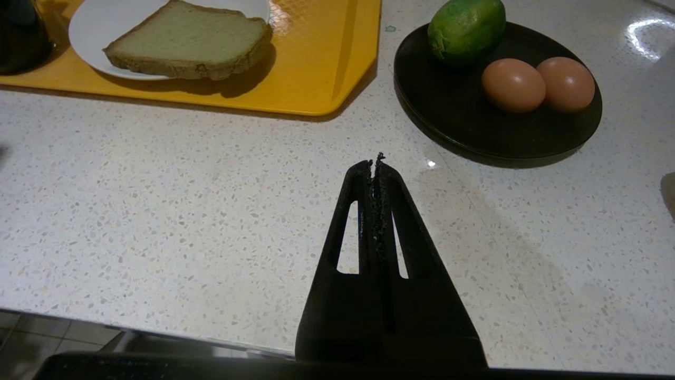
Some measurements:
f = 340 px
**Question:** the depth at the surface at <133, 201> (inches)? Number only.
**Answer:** 10.5

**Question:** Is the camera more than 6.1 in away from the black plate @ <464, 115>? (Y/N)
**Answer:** Y

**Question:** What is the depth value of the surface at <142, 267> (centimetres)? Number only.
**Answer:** 24.0

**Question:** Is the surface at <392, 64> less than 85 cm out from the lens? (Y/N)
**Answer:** Y

